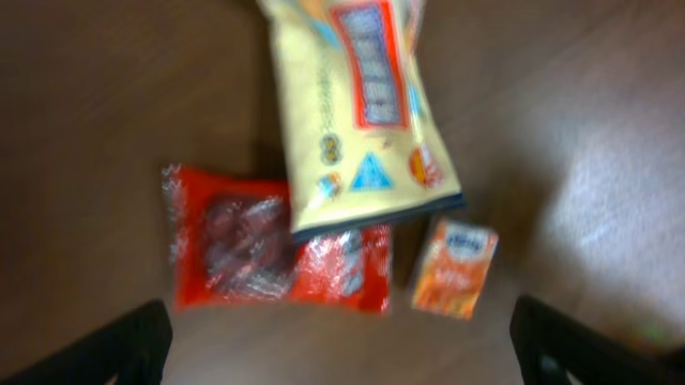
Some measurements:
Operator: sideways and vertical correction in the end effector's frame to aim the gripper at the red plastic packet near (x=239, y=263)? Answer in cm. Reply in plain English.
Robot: To line the gripper up with the red plastic packet near (x=239, y=263) in its own frame, it should move 7.7 cm to the left and 8.8 cm down.
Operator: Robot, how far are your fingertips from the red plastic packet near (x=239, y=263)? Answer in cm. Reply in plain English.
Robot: Measured at the fingertips, my distance to the red plastic packet near (x=239, y=263) is 18.0 cm.
